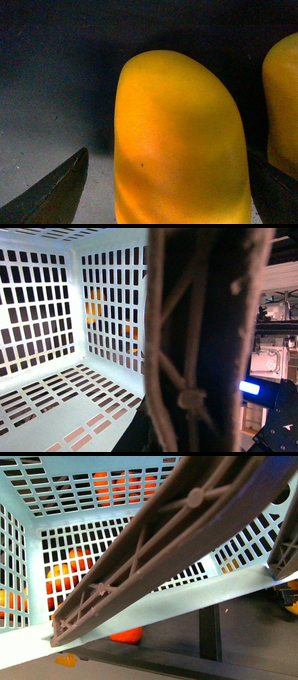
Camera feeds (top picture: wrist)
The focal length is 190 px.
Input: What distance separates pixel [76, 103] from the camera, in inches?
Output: Roughly 4.4in
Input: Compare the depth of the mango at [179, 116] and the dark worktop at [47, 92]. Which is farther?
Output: The dark worktop
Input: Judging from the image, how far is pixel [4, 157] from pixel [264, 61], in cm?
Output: Roughly 16.2cm
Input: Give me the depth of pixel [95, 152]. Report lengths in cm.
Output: Roughly 11.6cm
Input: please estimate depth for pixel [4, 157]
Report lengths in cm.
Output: Roughly 11.7cm
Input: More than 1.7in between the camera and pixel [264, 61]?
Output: Yes
